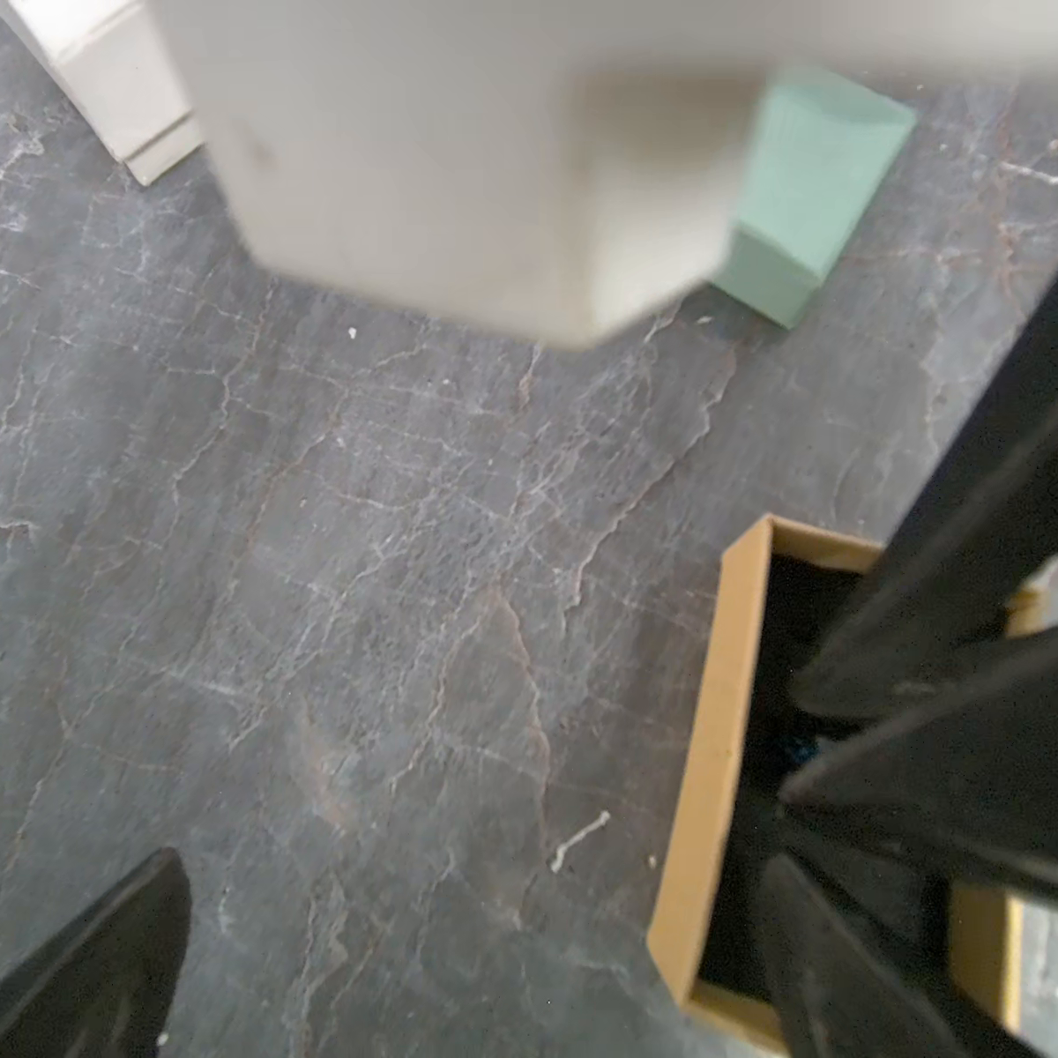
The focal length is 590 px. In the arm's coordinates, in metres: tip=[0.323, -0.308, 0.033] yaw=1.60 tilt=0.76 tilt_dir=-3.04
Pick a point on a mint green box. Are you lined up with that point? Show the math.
Mint green box: pixel (827, 130)
Going straight down, the gripper lands at: (487, 835)
Offset right in the picture ≈ 0.081 m
Offset up in the picture ≈ 0.145 m
Picture right, in the arm's axes = (cos(yaw), sin(yaw)) = (cos(1.60), sin(1.60)) = (-0.029, 1.000)
Picture up, in the arm's axes = (-sin(yaw), cos(yaw)) = (-1.000, -0.029)
Move = offset right × picture right + offset up × picture up = 0.081 × (-0.029, 1.000) + 0.145 × (-1.000, -0.029) = (-0.147, 0.077) m
New position = tip + move = (0.323, -0.308) + (-0.147, 0.077) = (0.176, -0.231) m
Length of the move = √((-0.147)² + 0.077²) = 0.166 m
Lined up (within 0.02 m)? 0.166 ≥ 0.02, so no
